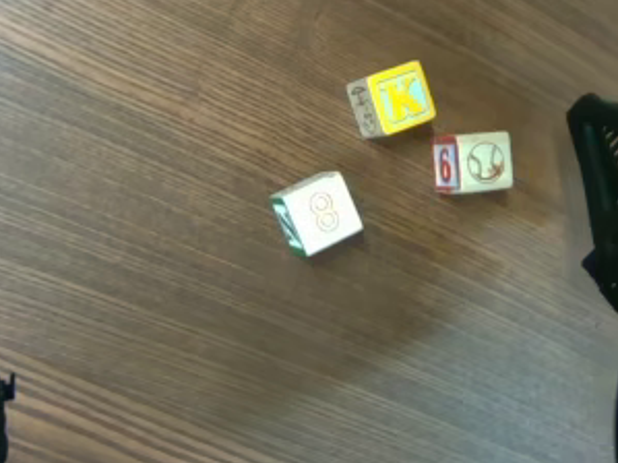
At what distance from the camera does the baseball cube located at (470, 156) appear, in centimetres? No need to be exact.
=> About 33 centimetres.
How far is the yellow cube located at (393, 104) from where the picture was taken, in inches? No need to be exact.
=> The camera is 13 inches from the yellow cube located at (393, 104).
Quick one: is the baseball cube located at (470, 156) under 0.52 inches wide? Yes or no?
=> no
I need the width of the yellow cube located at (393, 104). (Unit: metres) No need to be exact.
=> Best guess: 0.04 metres.
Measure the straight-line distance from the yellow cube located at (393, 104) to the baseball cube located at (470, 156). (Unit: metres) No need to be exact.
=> ~0.05 metres
